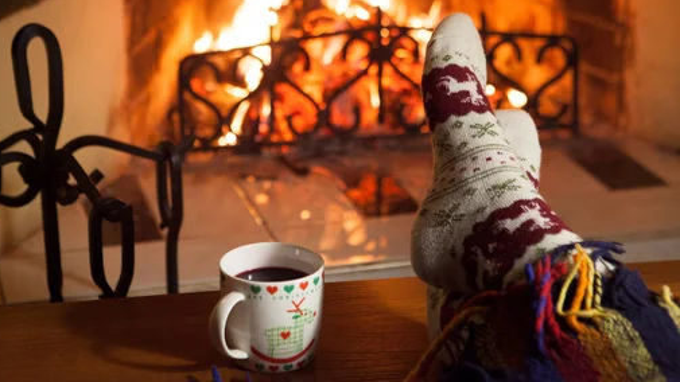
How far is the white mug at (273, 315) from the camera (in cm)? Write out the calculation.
Edges: (266, 241), (266, 373)
Actual size ~ 8.6 cm
Size in the image = 373 - 241 = 132 px
Focal length ~ 1070 px
Distance from the camera = focal length * actual size / size in the image = 1070 * 8.6 / 132 = 69.7 cm
